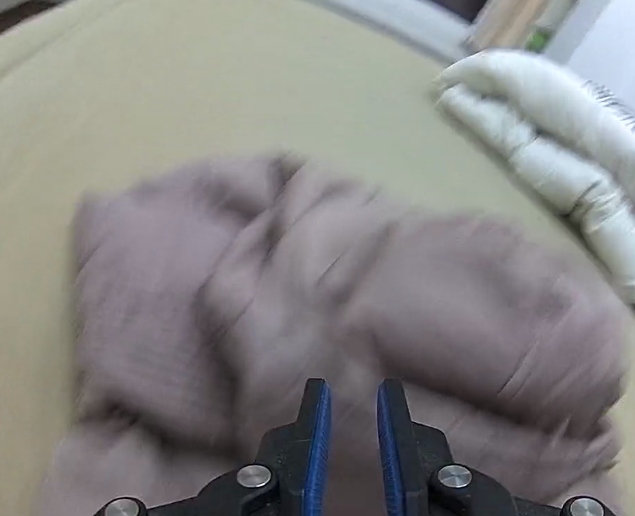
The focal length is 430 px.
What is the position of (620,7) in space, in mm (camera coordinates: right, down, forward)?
(1598, -1439, 1625)

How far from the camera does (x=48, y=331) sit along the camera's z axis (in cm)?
26.9

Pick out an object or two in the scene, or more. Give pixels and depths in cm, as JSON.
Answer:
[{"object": "rolled white duvet", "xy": [590, 170], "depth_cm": 73.2}, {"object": "mauve hooded jacket", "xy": [296, 310], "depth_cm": 21.4}]

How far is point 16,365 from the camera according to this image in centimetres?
24.0

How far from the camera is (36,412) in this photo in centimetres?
22.5

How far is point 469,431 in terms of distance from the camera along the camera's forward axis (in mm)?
181

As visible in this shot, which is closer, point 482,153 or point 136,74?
point 136,74

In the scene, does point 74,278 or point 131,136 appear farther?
point 131,136

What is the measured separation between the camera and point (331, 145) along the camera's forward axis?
64.4 centimetres

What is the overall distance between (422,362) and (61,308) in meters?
0.263

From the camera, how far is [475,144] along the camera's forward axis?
922 mm

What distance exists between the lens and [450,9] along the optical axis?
2.320 metres

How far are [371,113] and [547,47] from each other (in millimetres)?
2104

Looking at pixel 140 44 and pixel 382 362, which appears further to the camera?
pixel 140 44

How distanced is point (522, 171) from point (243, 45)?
2.090 ft

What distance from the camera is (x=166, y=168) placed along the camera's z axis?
458 mm

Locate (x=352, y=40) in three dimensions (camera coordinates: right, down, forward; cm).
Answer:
(8.8, -63.8, 114.8)

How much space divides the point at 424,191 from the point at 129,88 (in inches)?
18.62
